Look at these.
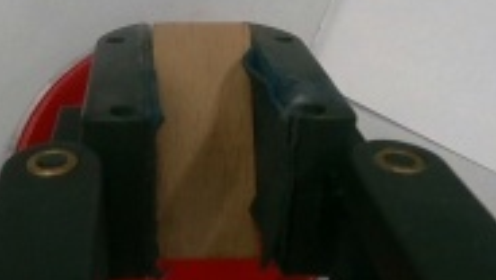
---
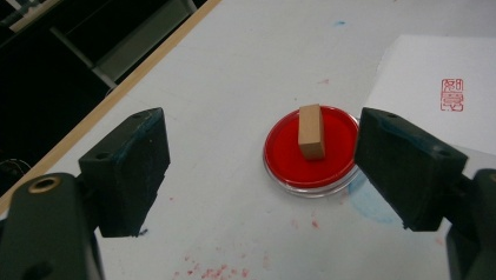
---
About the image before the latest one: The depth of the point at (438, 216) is 7.2 centimetres.
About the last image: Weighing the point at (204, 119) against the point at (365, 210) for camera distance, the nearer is the point at (365, 210).
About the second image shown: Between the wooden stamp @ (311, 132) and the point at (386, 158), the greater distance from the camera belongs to the wooden stamp @ (311, 132).
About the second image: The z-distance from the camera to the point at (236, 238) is 19.4 centimetres.
